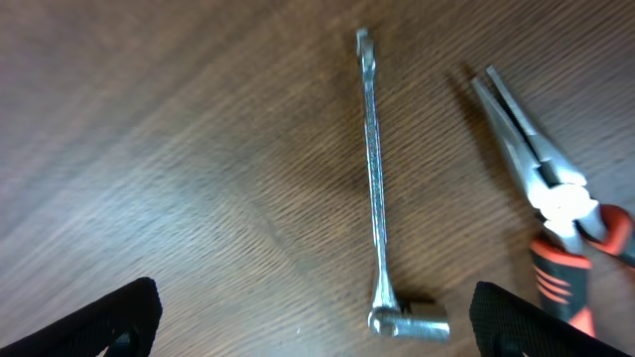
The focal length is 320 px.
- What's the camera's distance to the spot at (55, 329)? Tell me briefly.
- Somewhere near 6.2 centimetres.
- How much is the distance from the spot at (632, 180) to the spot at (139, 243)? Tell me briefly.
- About 22.1 centimetres.
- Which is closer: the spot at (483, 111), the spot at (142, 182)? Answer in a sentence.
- That's the spot at (483, 111).
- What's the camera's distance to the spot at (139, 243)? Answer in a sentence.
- That's 15.9 centimetres.
